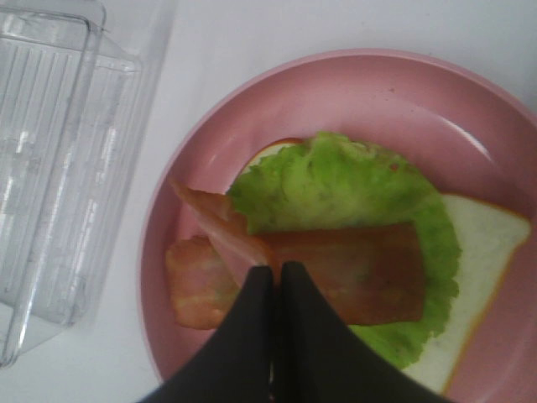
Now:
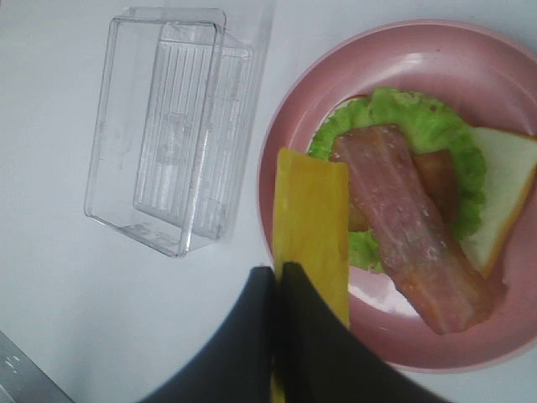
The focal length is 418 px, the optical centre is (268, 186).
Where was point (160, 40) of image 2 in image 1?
[2, 36]
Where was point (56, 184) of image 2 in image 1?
out of view
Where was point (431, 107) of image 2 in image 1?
[392, 166]
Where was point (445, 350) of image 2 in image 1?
out of view
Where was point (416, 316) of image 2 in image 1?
out of view
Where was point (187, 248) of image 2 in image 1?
[18, 351]
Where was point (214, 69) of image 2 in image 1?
[82, 83]
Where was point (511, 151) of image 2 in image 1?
[486, 229]
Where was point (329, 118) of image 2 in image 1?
[250, 167]
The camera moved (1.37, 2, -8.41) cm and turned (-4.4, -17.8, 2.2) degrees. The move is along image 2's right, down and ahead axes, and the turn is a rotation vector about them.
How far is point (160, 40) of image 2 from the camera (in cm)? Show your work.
In image 1: (2, 36)
Lens distortion: small
Corrected for the turn = (2, 36) rotated by (4.4, 17.8, -2.2) degrees = (149, 28)
Disparity in y = 28 − 40 = -12 px
Pixels from centre = 28 − 186 = -158 px
Depth = (focal length × move down − pixels from centre × move ahead) ÷ disparity = (418 × 2 − (-158) × (-8.41)) ÷ (-12) = (836 − 1328.78) ÷ (-12) = -492.78 ÷ (-12) = 41.1 cm
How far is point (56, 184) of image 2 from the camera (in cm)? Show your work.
In image 1: out of view, so can't triangulate
Depth ≈ 53.2 cm
